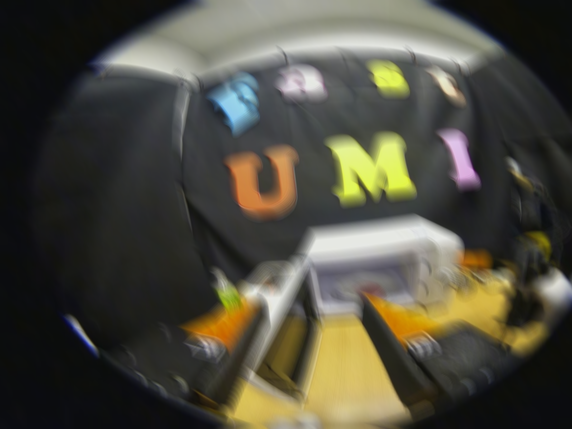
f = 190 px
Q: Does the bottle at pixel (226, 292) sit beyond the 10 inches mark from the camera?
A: Yes
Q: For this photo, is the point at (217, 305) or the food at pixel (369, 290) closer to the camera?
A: food at pixel (369, 290)
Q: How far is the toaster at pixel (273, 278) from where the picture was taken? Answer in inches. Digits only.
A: 19.8
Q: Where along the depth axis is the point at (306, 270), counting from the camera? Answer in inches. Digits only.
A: 15.3
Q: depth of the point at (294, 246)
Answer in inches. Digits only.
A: 30.2
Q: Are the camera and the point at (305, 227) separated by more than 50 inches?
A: No
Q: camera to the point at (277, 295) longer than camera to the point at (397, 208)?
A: No
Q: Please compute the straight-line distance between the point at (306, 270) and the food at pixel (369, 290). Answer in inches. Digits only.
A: 9.7
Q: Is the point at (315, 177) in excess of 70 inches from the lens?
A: No
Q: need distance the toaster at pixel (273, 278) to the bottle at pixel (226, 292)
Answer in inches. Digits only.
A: 5.6
